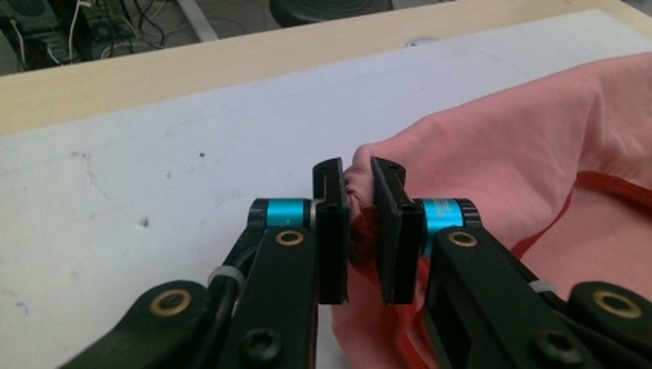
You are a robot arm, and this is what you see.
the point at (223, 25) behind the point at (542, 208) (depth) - 128 cm
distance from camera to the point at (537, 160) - 16 cm
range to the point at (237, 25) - 144 cm
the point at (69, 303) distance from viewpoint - 15 cm
